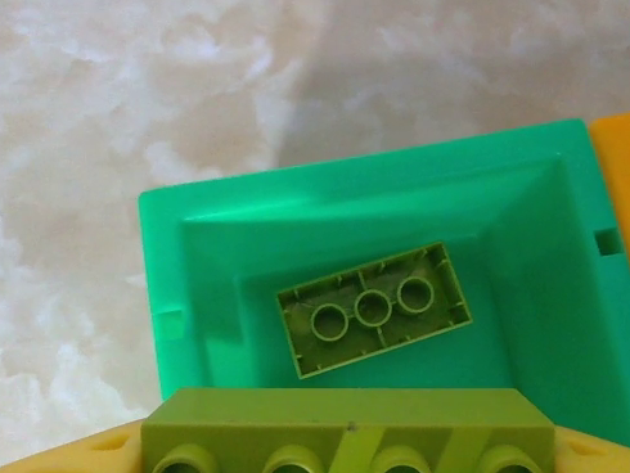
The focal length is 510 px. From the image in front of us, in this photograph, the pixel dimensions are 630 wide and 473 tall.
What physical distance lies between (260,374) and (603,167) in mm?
134

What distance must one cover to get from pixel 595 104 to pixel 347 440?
210 millimetres

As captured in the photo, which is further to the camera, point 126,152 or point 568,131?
point 126,152

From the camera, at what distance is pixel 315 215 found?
0.140 meters

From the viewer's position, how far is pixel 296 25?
0.771 feet

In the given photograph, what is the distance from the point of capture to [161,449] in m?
0.077

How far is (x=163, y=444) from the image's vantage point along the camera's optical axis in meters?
0.077

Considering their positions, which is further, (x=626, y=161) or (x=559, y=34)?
(x=559, y=34)

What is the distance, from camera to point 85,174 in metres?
0.218

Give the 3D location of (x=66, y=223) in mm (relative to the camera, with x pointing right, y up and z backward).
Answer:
(-102, 5, -213)

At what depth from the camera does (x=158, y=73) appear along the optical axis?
23.0 cm

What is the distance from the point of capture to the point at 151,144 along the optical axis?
0.221 meters

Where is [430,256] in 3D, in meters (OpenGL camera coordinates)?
(0.042, -0.007, -0.181)

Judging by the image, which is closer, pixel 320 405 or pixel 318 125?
pixel 320 405

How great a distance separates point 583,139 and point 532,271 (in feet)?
0.147

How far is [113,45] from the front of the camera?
0.234 meters

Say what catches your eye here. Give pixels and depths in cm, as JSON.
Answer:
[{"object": "yellow-green lego", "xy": [347, 462], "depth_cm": 7.5}, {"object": "upturned yellow-green brick", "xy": [374, 310], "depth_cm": 18.0}]

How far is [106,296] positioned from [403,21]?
17.6cm
